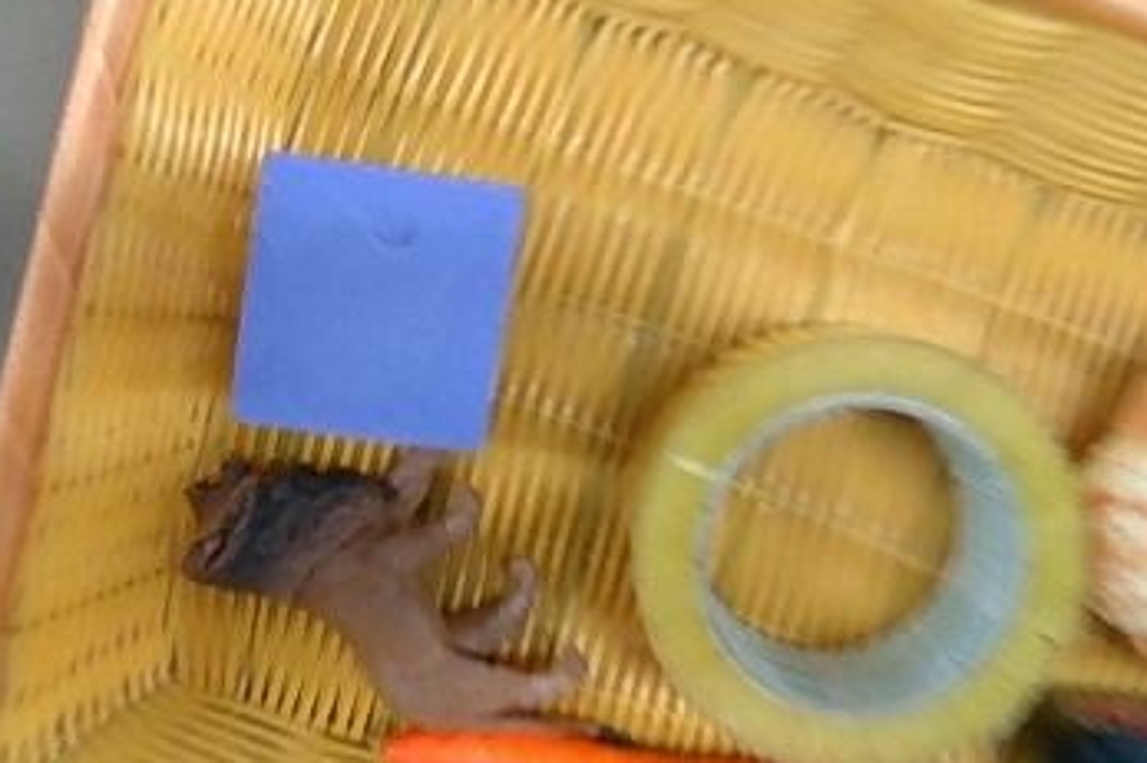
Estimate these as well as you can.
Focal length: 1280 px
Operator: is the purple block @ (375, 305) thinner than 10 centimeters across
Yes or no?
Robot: yes
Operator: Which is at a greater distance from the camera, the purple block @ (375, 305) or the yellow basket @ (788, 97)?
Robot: the yellow basket
